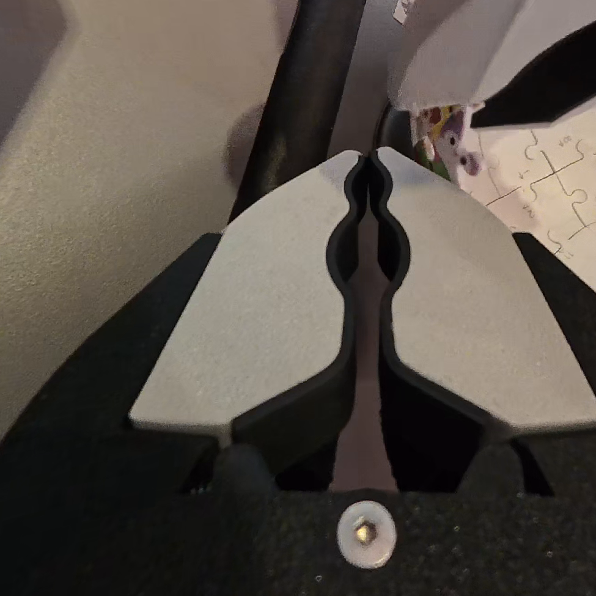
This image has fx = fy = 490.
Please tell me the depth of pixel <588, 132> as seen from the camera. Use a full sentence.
Pixel <588, 132> lies at roughly 16.1 centimetres from the camera.

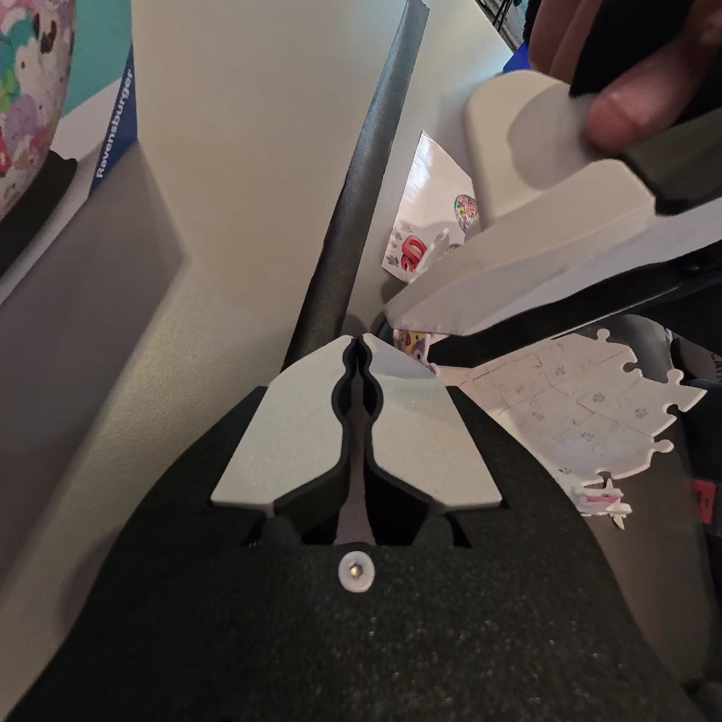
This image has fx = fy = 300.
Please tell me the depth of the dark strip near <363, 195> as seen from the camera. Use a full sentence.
The dark strip near <363, 195> lies at roughly 19.1 centimetres from the camera.

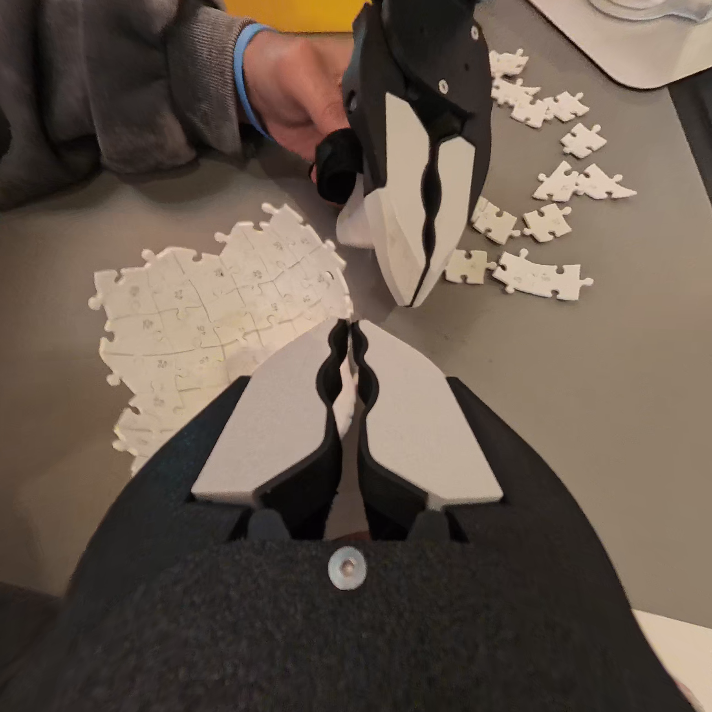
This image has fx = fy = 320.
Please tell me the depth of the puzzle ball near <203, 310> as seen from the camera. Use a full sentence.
The puzzle ball near <203, 310> lies at roughly 17.9 centimetres from the camera.

